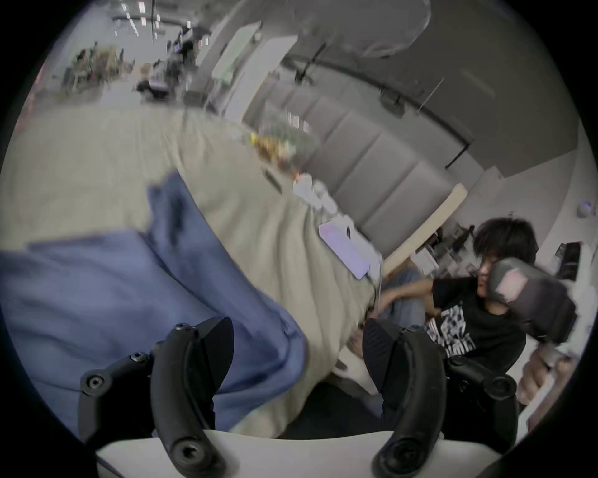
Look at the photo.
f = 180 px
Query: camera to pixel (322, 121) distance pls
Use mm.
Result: 625 mm
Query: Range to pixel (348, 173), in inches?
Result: 24.2 in
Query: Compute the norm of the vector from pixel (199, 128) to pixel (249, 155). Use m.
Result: 0.254 m
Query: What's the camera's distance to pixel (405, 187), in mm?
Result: 521 mm
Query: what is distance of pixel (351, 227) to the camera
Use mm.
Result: 603 mm
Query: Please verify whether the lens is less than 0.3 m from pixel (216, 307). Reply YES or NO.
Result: YES
